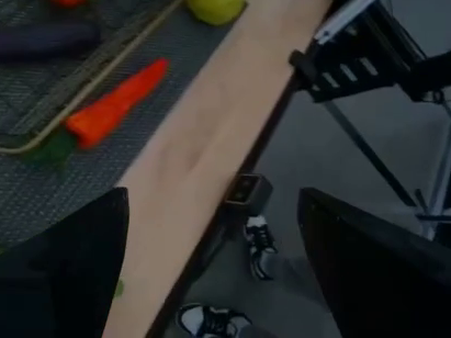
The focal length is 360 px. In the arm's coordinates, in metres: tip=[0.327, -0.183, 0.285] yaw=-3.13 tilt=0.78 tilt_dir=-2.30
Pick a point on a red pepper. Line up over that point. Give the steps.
Red pepper: pixel (92, 123)
Where the gripper would land: (33, 211)
Error right in the picture ~ 0.042 m
Error up in the picture ~ 0.087 m
Picture right, in the arm's axes = (cos(yaw), sin(yaw)) = (cos(-3.13), sin(-3.13)) = (-1.000, -0.012)
Picture up, in the arm's axes = (-sin(yaw), cos(yaw)) = (0.012, -1.000)
Move = error right * picture right + error up * picture up = 0.042 * (-1.000, -0.012) + 0.087 * (0.012, -1.000) = (-0.041, -0.088) m
Goal = tip + move = (0.327, -0.183) + (-0.041, -0.088) = (0.286, -0.271) m
Distance to move = sqrt((-0.041)**2 + (-0.088)**2) = 0.097 m
Already lined up (within 0.02 m)? 0.097 >= 0.02, so no
